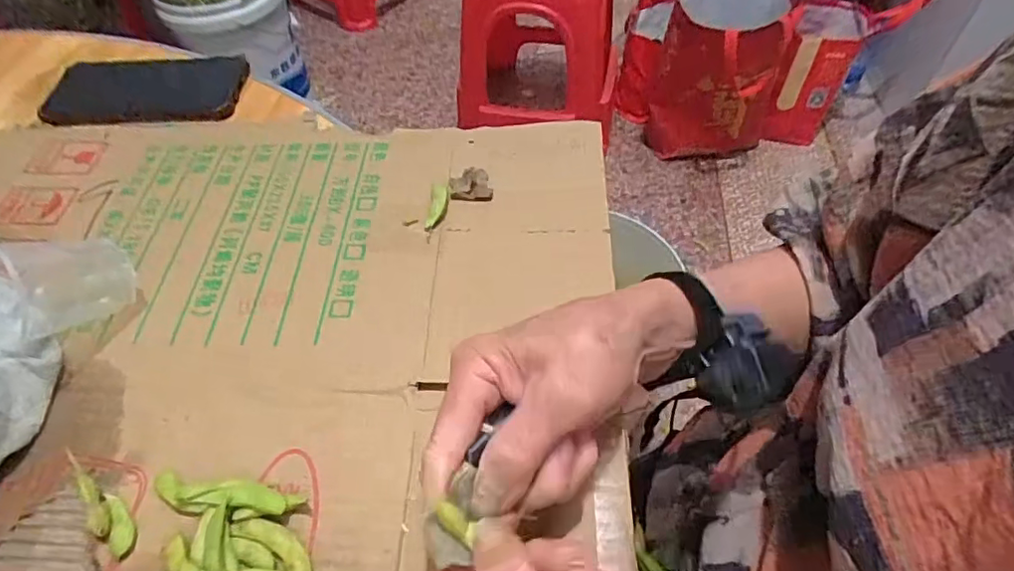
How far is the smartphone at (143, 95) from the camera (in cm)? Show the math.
Edges: (48, 95), (242, 87)
True size across the line of sight ≈ 17.3 cm
Apparent size = sqrt((242 - 48)^2 + (95 - 87)^2) = 194 px
Focal length ≈ 580 px
Distance from the camera = focal length * true size / apparent size = 580 * 17.3 / 194 = 51.7 cm
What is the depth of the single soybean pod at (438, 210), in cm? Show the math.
Edges: (439, 184), (429, 231)
True size across the line of sight ≈ 3.5 cm
Apparent size = sqrt((439 - 429)^2 + (231 - 184)^2) = 48 px
Distance from the camera = focal length * true size / apparent size = 580 * 3.5 / 48 = 42.3 cm
